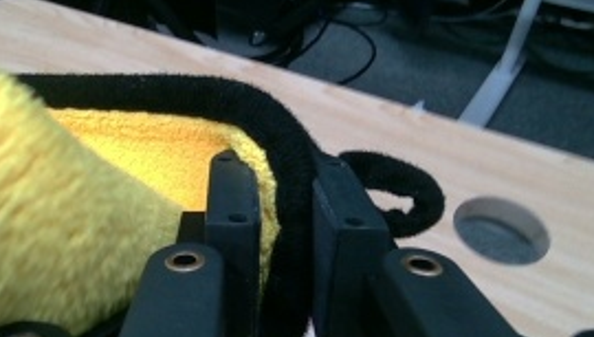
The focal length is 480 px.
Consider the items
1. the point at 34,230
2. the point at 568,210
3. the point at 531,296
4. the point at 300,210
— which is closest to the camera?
the point at 34,230

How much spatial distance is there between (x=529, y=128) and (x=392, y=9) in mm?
749

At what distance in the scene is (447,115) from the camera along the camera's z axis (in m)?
1.40

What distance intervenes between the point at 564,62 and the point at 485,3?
354mm

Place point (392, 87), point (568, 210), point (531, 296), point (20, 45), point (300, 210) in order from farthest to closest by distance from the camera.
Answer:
point (392, 87) > point (20, 45) > point (568, 210) > point (531, 296) > point (300, 210)

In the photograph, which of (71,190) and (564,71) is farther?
(564,71)

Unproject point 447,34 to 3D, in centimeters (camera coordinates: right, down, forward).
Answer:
(51.4, -46.5, 173.9)

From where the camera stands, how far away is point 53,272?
6.4cm

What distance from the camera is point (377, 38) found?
1.72 metres

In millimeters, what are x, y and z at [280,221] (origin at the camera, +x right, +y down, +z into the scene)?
(-3, 9, 85)

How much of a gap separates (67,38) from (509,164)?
39.5 cm

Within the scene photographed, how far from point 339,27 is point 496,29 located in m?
0.53

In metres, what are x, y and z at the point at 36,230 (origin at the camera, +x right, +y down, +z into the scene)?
(-0.035, 0.008, 0.060)

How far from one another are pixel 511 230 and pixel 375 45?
1.48 metres

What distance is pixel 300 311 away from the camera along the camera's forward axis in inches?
3.41

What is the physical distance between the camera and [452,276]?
6.9 centimetres

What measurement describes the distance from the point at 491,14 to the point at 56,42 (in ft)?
5.35

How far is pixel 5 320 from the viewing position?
57 millimetres

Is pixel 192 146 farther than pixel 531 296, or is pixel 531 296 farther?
pixel 531 296

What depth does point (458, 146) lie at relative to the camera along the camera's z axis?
33.6 centimetres

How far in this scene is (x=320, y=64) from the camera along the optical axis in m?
1.59

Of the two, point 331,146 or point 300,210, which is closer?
point 300,210

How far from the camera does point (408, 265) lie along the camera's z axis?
0.07 meters
